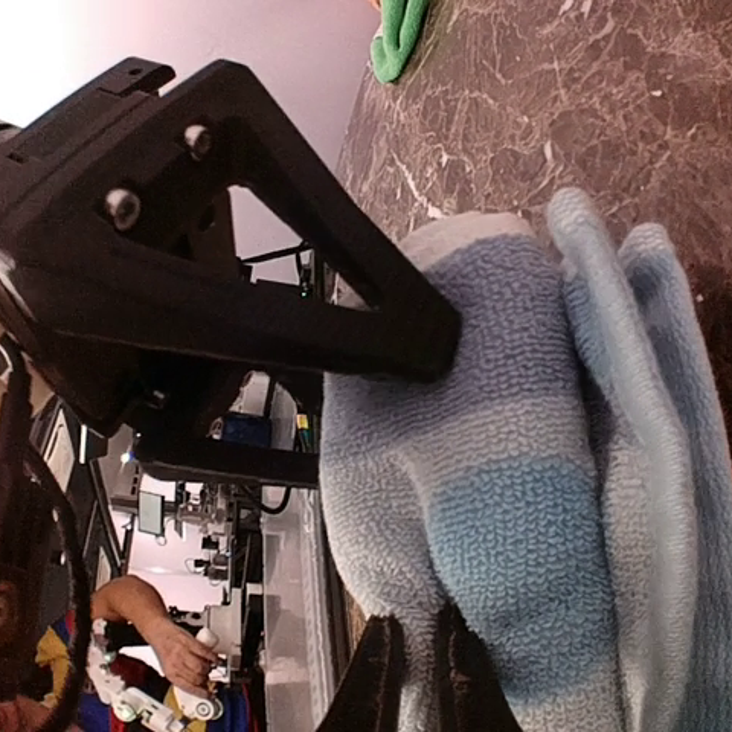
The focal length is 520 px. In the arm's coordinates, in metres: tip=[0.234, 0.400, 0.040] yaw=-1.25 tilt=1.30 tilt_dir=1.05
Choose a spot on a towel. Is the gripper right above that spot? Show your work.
Towel: at (525, 488)
Where the gripper would land: (566, 616)
Error right in the picture ≈ 0.032 m (measured in the arm's xy plane; from this camera angle, the point appears left of the landing spot)
Error up in the picture ≈ 0.025 m
Picture right, in the arm's axes = (cos(yaw), sin(yaw)) = (cos(-1.25), sin(-1.25)) = (0.315, -0.949)
Picture up, in the arm's axes = (-sin(yaw), cos(yaw)) = (0.949, 0.315)
Move = error right * picture right + error up * picture up = 0.032 * (0.315, -0.949) + 0.025 * (0.949, 0.315) = (0.034, -0.022) m
Target = tip + move = (0.234, 0.400) + (0.034, -0.022) = (0.268, 0.378) m
Distance to move = sqrt(0.034^2 + (-0.022)^2) = 0.040 m
Lined up (within 0.02 m)? 0.040 >= 0.02, so no
